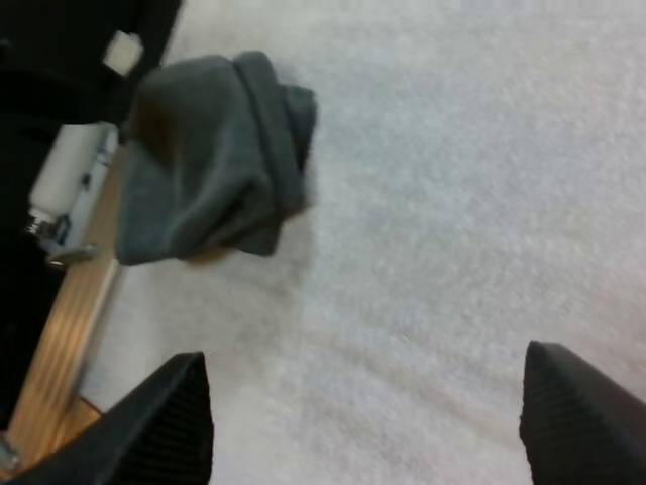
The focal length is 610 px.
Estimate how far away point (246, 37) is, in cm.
62.0
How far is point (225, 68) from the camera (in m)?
0.512
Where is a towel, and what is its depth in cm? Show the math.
Location: (218, 133)
Opposite edges: (208, 248), (227, 58)
Apparent span = sqrt((227 - 208)^2 + (248 - 58)^2) = 191 px
Actual span: about 15.9 cm
Depth = focal length * actual span / apparent span = 610 * 15.9 / 191 = 50.8 cm
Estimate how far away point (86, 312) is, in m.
0.651
